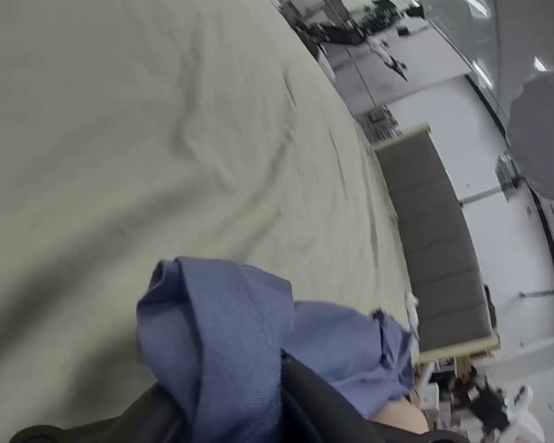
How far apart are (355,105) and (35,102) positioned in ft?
11.015

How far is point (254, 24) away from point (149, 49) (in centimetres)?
39.1

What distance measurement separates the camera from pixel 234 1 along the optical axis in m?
0.422

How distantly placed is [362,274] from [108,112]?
470 mm

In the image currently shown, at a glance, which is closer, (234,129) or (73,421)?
(73,421)

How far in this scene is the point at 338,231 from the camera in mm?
432

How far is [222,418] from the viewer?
61 mm

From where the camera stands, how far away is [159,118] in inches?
6.67

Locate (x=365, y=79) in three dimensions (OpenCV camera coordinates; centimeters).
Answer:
(113.7, -175.3, 302.0)

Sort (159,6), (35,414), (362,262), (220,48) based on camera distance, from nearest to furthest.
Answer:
1. (35,414)
2. (159,6)
3. (220,48)
4. (362,262)

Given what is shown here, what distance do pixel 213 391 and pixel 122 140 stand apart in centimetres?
14.0

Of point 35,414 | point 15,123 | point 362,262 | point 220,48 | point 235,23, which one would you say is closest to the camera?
point 35,414

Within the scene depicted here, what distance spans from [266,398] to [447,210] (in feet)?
4.669

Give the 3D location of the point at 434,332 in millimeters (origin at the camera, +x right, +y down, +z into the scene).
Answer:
(731, 495, 1065)

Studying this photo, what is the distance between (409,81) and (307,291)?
3236 mm

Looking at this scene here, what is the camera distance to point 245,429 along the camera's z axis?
63 mm

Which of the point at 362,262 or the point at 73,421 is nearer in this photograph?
the point at 73,421

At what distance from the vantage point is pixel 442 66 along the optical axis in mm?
2427

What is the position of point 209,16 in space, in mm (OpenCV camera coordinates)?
(-84, -284, 300)

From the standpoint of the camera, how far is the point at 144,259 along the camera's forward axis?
13.0 centimetres

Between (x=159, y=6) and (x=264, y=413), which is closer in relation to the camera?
(x=264, y=413)

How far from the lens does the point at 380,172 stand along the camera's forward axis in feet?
4.554

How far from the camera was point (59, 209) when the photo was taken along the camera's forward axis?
0.316ft
